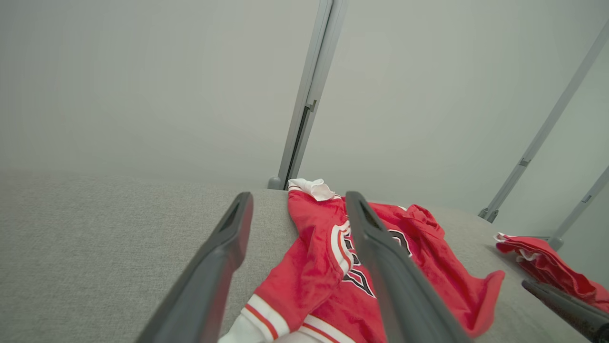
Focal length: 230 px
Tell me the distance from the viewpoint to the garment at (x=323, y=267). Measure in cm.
Around 21.4cm.
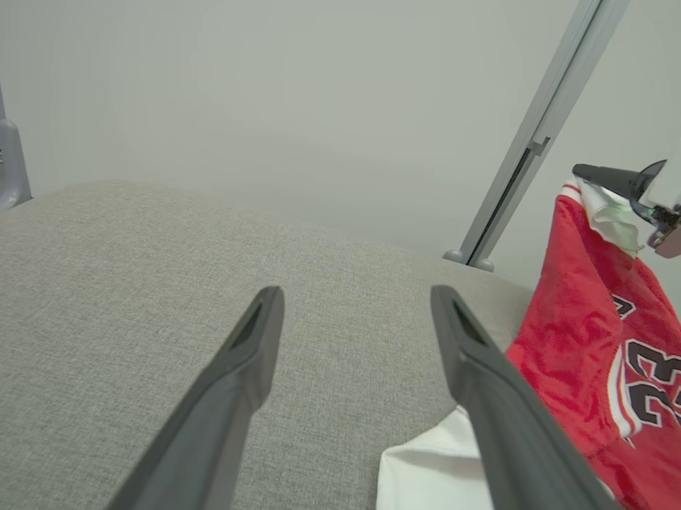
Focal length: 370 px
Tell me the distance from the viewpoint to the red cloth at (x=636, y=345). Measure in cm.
Around 29.7cm.
